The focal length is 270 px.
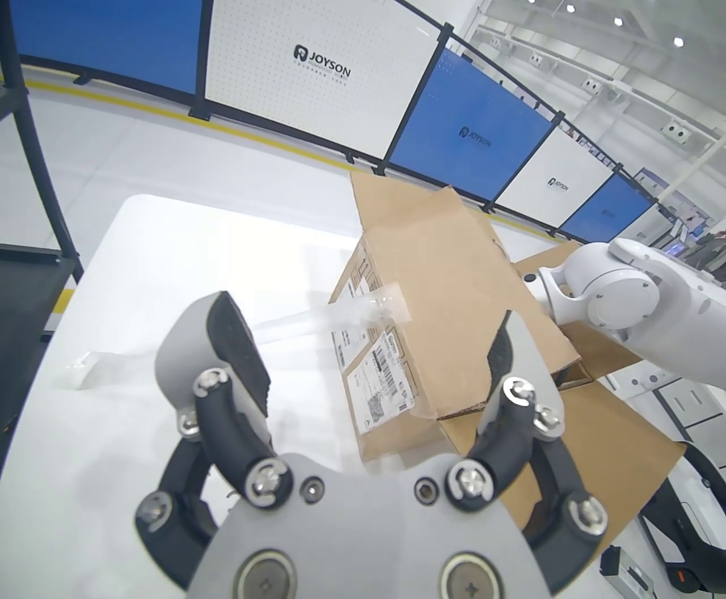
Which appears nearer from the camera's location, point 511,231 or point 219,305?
point 219,305

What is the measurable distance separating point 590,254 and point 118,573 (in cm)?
56.2

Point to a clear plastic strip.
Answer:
[340,315]

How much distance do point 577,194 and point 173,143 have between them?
4046mm

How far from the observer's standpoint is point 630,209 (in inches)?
136.71

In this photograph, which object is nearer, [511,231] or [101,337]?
[101,337]

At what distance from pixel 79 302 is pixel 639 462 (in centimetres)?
61.3

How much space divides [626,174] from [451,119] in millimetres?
2517

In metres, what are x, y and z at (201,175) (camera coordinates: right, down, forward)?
(-0.932, -0.682, 1.447)

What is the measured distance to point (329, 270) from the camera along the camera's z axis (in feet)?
1.690

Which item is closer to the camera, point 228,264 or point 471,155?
point 228,264

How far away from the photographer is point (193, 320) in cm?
8.8

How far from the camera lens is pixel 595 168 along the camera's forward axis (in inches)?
114.77

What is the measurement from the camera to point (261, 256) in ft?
1.520

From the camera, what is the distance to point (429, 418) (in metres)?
0.227

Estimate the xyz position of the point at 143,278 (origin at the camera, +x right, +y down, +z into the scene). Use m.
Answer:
(-0.304, -0.029, 0.349)

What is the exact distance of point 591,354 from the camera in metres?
0.373

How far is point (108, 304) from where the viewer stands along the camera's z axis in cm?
31.0
